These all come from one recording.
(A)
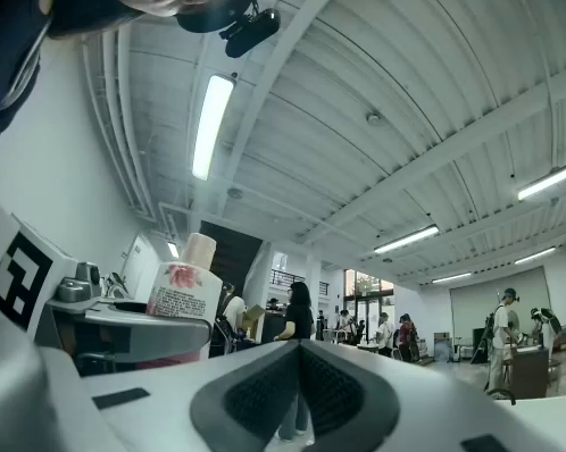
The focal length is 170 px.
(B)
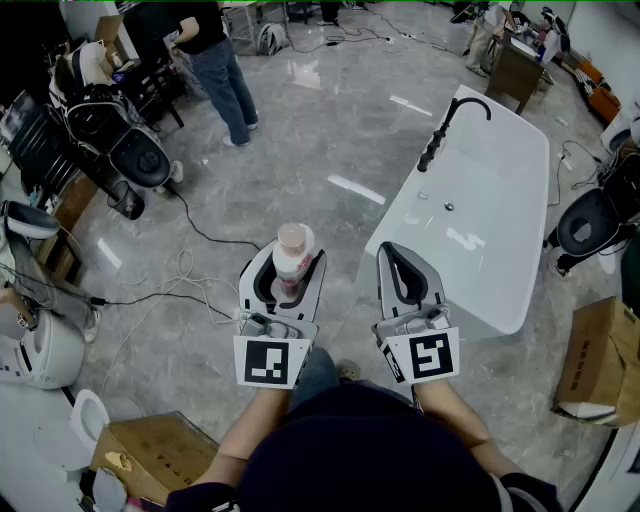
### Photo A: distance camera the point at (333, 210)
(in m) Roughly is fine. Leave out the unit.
2.8

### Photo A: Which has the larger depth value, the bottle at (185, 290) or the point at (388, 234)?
point at (388, 234)

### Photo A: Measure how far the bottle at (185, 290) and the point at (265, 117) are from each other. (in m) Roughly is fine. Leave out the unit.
2.0

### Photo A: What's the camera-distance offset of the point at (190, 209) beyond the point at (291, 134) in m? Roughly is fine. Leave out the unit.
1.2

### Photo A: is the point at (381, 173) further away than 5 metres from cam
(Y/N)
N

